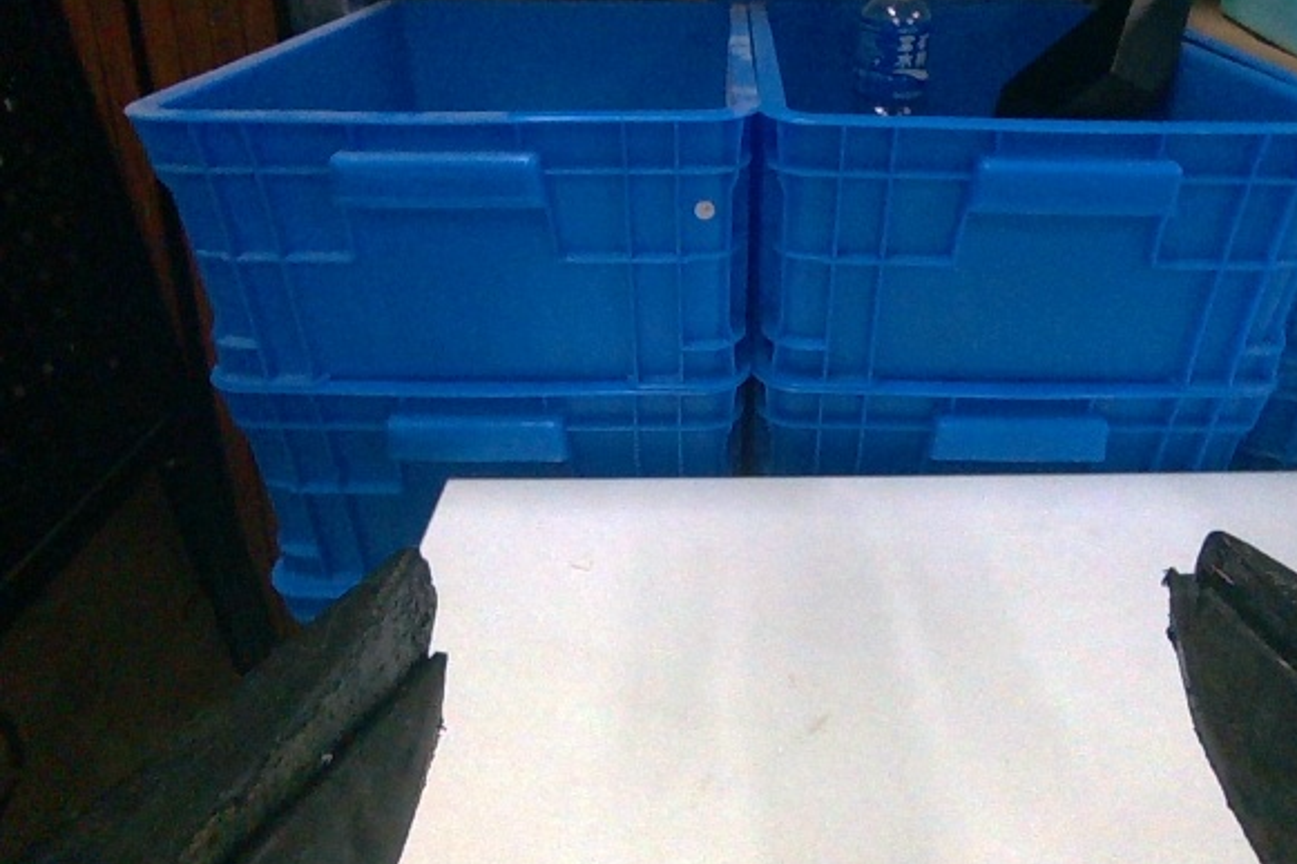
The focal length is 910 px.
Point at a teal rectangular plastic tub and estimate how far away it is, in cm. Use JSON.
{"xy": [429, 188], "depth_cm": 43.7}
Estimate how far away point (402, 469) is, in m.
0.54
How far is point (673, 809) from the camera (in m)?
0.34
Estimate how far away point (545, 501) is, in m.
0.51
